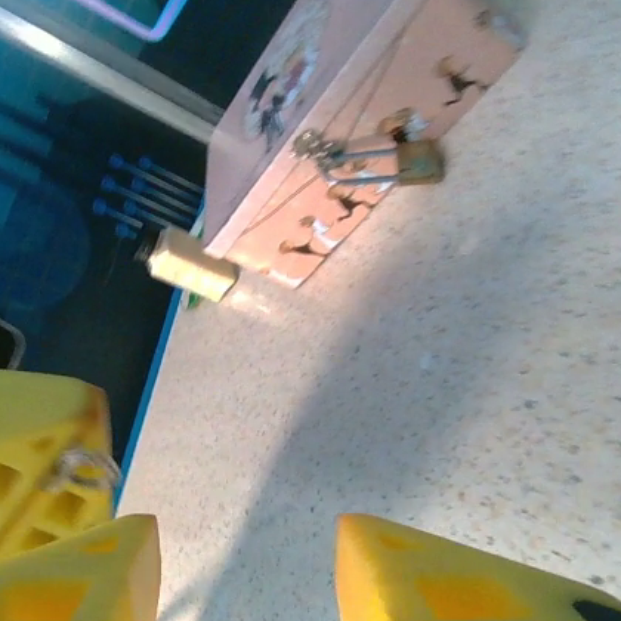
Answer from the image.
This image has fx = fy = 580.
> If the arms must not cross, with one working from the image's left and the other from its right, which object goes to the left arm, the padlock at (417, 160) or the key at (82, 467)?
The key.
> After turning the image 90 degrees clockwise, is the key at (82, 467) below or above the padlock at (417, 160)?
Above.
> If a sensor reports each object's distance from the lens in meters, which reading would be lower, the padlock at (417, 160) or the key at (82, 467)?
The key.
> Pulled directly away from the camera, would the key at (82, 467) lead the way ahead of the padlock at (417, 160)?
No.
